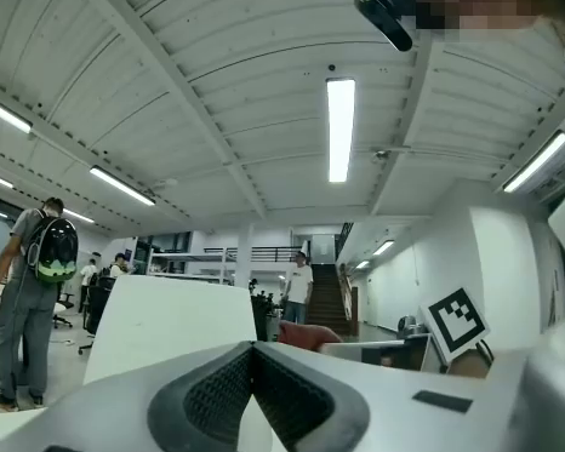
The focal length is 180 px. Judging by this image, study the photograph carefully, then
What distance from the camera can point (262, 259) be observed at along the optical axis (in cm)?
571.6

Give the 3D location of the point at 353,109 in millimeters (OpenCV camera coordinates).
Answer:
(546, -872, 1291)

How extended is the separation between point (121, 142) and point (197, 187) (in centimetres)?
137.0

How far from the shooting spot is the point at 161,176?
2.583 m

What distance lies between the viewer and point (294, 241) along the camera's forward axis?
5509 millimetres

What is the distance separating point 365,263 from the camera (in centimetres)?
452.5

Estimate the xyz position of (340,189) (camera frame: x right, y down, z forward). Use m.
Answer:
(0.919, -0.586, 2.970)

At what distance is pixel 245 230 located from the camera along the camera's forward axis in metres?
3.583

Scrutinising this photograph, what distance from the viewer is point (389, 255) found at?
4.656m

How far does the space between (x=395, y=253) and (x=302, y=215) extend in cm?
272.3

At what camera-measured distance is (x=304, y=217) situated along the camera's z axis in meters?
3.471

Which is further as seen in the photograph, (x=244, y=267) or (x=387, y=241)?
(x=387, y=241)

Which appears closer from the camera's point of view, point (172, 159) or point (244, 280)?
point (172, 159)

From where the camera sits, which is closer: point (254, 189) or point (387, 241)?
point (254, 189)

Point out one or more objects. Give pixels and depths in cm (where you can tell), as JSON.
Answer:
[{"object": "shade", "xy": [176, 322]}, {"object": "cloth", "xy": [308, 336], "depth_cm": 20.3}]

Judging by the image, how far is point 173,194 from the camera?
3093mm

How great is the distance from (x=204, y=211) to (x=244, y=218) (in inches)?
36.59

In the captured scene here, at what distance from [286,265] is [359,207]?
3.031m
